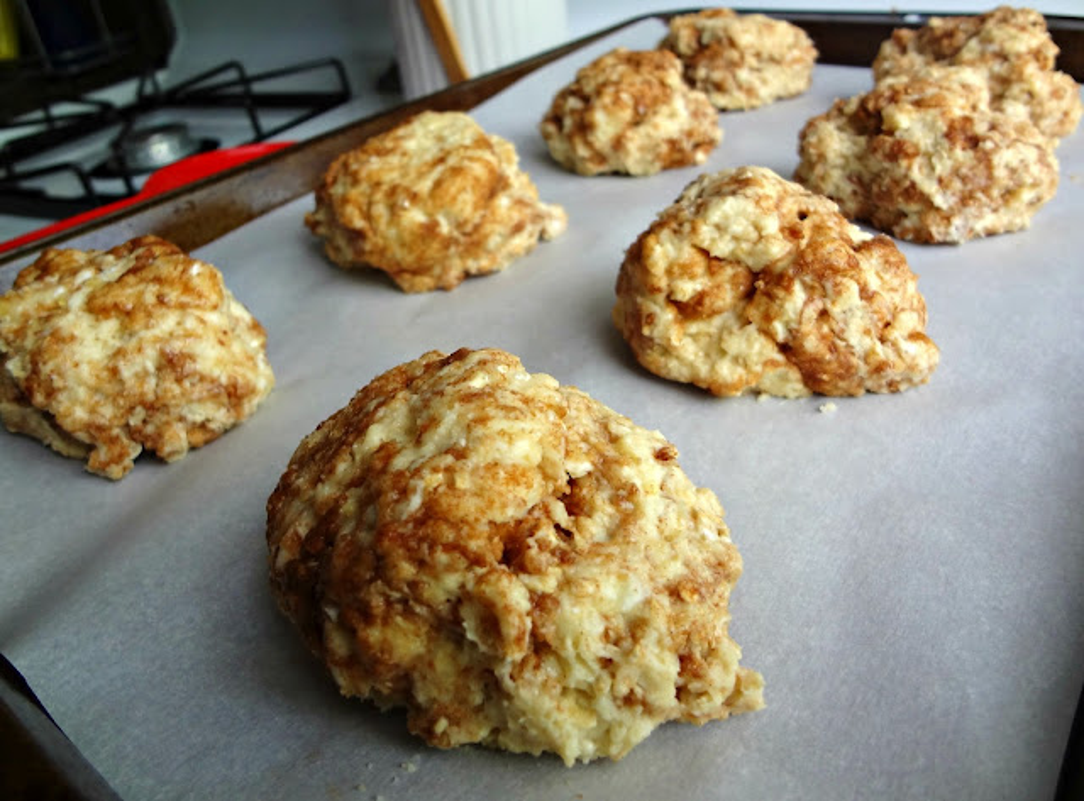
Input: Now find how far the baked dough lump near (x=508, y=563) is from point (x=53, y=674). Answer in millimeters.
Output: 76
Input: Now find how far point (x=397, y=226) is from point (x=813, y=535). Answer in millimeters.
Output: 106
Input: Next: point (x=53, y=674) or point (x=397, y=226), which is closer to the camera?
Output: point (x=53, y=674)
